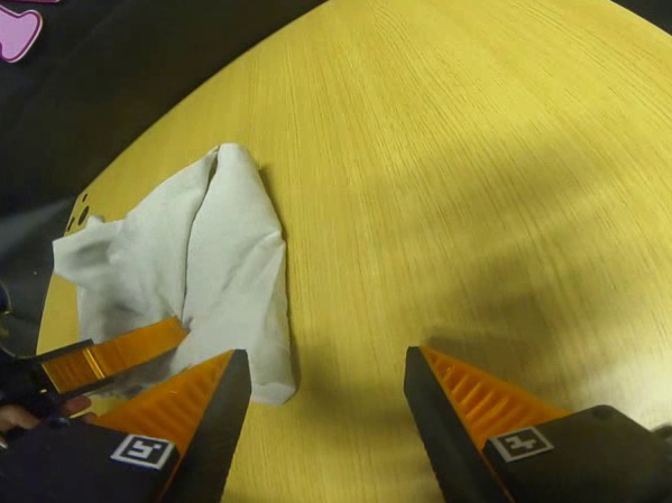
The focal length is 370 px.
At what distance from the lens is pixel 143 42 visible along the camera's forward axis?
42.4 centimetres

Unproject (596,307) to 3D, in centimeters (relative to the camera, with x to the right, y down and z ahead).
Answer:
(13.6, 3.9, 15.1)

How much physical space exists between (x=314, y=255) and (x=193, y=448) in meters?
0.195

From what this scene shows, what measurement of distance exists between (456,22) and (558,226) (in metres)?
0.268

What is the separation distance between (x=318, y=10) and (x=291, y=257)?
0.472m

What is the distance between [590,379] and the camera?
139mm

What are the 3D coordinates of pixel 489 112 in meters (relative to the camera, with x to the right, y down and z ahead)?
(0.115, -0.111, 0.228)

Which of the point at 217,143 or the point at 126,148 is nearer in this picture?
the point at 217,143

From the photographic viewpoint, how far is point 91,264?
0.314 m

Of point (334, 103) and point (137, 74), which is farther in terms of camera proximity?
point (137, 74)

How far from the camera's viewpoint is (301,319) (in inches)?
9.91

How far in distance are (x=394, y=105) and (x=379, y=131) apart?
33mm

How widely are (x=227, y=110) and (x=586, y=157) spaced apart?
1.481 ft

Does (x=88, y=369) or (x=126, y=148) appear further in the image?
(x=126, y=148)

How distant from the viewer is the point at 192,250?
12.03 inches

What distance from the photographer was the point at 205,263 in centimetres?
29.5

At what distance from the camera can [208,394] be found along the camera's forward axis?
0.116 metres

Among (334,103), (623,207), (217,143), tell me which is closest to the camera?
(623,207)

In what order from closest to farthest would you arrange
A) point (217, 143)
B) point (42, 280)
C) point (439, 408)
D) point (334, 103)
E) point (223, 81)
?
point (439, 408) → point (334, 103) → point (217, 143) → point (223, 81) → point (42, 280)

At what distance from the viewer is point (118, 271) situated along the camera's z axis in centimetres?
32.9

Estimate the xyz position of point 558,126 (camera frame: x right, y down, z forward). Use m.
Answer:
(0.151, -0.088, 0.194)

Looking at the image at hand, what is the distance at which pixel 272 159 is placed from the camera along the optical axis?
0.347 metres

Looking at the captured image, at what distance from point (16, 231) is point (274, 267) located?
942 mm
